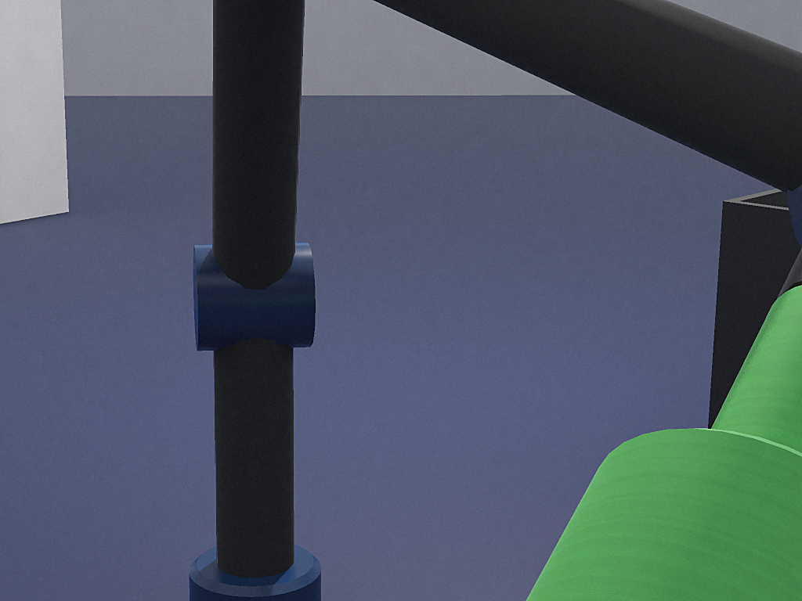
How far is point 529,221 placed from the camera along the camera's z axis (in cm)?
198.7

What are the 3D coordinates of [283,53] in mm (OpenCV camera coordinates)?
(-53, -112, 670)

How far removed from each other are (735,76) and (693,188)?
6.064ft

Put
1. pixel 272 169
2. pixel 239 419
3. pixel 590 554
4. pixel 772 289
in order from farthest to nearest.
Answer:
pixel 772 289
pixel 239 419
pixel 272 169
pixel 590 554

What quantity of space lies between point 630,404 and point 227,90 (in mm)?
607

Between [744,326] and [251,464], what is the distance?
29.3 centimetres

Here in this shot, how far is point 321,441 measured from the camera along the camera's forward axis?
1.09 meters

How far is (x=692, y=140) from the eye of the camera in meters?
0.48

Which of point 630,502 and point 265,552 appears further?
point 265,552

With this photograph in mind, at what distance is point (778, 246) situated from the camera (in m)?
0.82

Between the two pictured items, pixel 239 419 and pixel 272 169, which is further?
pixel 239 419

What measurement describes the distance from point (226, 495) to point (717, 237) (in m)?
1.24

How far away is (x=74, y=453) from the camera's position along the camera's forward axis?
1062 mm

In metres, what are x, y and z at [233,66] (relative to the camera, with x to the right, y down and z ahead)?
(-0.076, -0.107, 0.671)

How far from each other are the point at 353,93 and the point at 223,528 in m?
2.90

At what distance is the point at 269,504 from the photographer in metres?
0.77

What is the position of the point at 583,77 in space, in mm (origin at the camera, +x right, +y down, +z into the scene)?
(62, -76, 503)

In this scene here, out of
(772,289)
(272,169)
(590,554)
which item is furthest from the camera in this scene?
(772,289)

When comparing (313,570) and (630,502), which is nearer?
(630,502)

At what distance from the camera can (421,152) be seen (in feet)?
8.64

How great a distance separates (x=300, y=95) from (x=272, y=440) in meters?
0.18

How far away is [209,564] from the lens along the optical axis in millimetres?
790

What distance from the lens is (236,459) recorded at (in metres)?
0.76
